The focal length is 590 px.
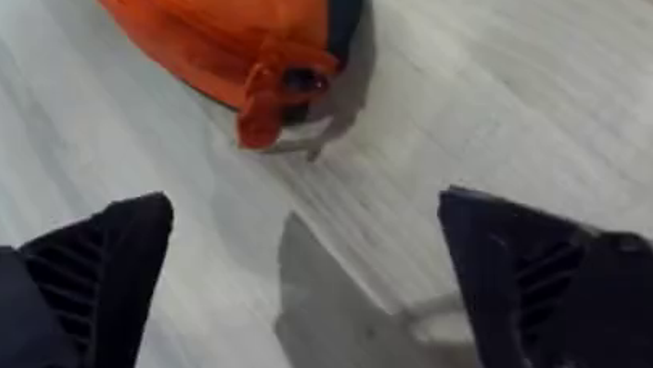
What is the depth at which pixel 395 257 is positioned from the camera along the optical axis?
0.227 meters

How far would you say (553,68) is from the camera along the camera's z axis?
201 mm

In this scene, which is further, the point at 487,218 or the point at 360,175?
the point at 360,175

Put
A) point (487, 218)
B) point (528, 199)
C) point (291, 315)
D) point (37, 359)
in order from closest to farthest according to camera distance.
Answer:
1. point (37, 359)
2. point (487, 218)
3. point (528, 199)
4. point (291, 315)

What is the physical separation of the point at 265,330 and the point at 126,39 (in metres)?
0.181

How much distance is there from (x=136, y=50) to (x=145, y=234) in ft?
0.584

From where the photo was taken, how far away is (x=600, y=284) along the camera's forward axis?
0.132 metres

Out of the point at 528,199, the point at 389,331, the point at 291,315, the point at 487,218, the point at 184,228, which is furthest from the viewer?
the point at 184,228

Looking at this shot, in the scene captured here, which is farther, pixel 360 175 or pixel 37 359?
pixel 360 175

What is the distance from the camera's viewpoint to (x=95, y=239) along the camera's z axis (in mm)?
162

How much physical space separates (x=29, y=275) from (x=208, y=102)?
0.161 m

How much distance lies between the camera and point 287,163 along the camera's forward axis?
25.8cm

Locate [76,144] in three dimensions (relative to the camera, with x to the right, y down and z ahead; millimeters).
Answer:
(-147, -23, 341)

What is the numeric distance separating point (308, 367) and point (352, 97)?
112 millimetres

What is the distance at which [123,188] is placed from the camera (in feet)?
1.035

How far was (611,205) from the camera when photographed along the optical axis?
189mm

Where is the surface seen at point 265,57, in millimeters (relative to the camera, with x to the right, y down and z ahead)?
(-21, -43, 199)

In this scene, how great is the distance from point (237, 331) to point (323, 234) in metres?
0.063

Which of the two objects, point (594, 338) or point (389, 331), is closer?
point (594, 338)

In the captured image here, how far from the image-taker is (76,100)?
13.55 inches

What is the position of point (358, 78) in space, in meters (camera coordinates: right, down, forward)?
(0.013, -0.043, 0.241)

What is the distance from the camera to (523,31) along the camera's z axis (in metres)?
0.207

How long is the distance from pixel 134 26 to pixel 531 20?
14.0 cm
